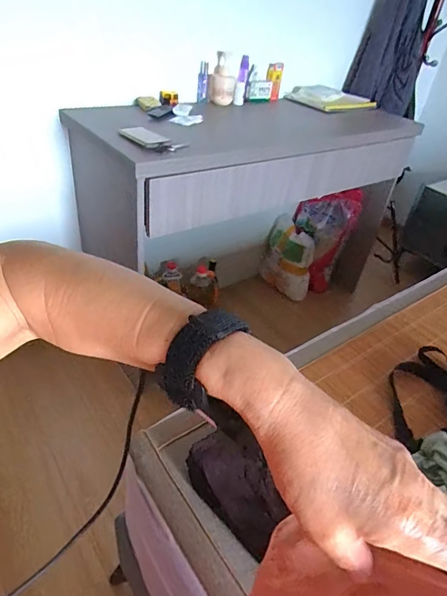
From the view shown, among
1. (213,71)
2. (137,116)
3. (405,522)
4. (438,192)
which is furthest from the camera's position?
(438,192)

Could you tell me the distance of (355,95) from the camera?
5.741 feet

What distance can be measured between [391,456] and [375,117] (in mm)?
1773

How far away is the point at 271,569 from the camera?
0.249 metres

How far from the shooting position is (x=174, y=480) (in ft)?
1.832

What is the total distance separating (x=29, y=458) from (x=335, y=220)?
1.522 metres

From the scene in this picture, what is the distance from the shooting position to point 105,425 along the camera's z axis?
3.664ft

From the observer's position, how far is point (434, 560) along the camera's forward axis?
18.3cm

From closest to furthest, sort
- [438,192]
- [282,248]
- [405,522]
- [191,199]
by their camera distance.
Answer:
[405,522]
[191,199]
[282,248]
[438,192]

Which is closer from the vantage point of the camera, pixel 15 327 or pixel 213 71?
pixel 15 327

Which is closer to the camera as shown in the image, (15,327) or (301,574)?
(301,574)

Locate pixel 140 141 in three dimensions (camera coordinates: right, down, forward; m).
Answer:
(-0.195, -0.369, 0.947)

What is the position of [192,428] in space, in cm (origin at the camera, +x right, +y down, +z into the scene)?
(-4.8, 20.1, 62.3)

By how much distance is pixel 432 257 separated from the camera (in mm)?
2174

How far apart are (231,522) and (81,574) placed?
62.6 cm

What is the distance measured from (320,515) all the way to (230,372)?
80mm

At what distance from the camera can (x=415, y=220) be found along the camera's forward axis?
7.213 feet

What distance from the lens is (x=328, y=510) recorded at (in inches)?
7.45

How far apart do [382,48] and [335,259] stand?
0.898 metres

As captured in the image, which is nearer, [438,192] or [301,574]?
[301,574]

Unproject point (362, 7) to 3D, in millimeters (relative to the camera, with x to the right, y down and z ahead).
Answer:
(573, -1194, 1648)

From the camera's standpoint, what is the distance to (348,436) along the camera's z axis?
19.9 cm

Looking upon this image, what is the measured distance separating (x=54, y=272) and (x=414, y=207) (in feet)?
7.576
